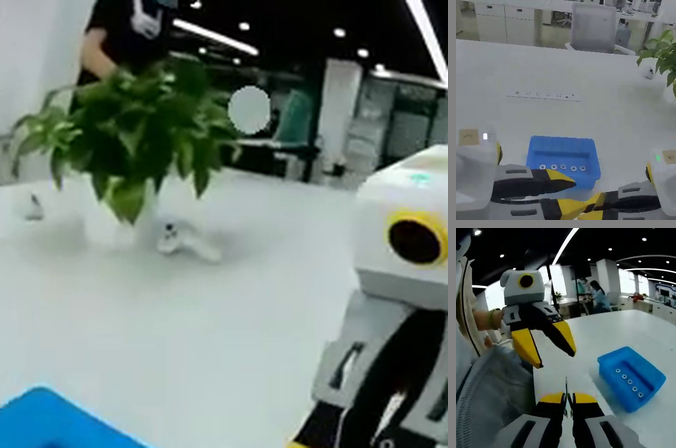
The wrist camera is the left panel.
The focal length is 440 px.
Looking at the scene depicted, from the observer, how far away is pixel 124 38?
1.514m

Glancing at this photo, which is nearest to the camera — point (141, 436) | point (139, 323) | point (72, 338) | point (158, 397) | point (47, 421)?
point (47, 421)

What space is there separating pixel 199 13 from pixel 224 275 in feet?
17.069

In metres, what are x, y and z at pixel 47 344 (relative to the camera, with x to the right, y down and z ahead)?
(-0.201, 0.127, 0.450)

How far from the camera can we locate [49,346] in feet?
1.469

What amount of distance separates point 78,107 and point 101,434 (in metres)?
0.520

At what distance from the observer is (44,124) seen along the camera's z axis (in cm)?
68.2

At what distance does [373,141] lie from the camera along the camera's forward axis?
5.180 meters

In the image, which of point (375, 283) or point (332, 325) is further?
point (332, 325)

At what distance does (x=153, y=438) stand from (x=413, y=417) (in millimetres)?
252

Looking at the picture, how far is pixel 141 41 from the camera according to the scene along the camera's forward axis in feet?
5.087

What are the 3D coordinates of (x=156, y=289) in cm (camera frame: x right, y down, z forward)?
(-9.9, 9.2, 62.4)

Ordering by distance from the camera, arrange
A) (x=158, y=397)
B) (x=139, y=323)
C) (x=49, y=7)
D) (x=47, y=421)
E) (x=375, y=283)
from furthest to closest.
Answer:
(x=49, y=7)
(x=139, y=323)
(x=158, y=397)
(x=47, y=421)
(x=375, y=283)

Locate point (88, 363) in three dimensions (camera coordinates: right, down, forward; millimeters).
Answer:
(-145, 139, 429)

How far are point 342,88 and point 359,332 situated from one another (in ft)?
18.301

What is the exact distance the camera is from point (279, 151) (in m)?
1.961

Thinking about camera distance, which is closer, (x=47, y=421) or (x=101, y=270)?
(x=47, y=421)

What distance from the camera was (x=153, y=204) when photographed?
74.5cm

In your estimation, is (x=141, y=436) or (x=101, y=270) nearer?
(x=141, y=436)

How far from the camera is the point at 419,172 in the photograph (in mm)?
157

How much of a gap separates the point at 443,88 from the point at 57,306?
5.313 m

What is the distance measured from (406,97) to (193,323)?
17.040 feet

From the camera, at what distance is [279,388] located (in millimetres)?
421
